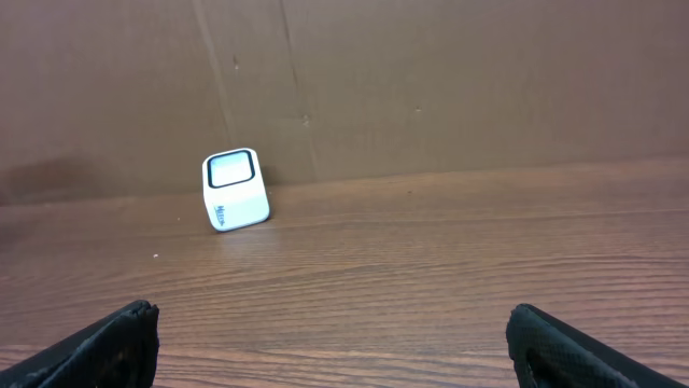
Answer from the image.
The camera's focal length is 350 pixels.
true distance the plain brown wall located at (431, 75) to the spot at (257, 207): 33.8 centimetres
farther item, the spot at (166, 78) vs the spot at (257, 207): The spot at (166, 78)
dist the spot at (114, 319) to the spot at (461, 52): 55.9 centimetres
depth reading for the plain brown wall located at (431, 75): 54.7 centimetres
depth reading for the spot at (420, 133): 58.9 centimetres
range to the spot at (114, 319): 7.9 centimetres
